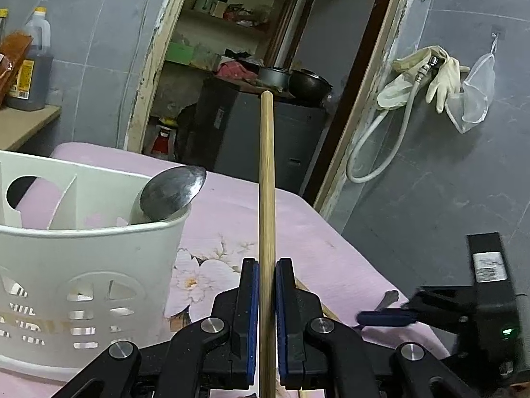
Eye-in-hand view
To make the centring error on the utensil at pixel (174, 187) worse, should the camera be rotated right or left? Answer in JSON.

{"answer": "right"}

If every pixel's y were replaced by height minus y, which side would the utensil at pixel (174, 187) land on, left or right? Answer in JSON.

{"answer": "left"}

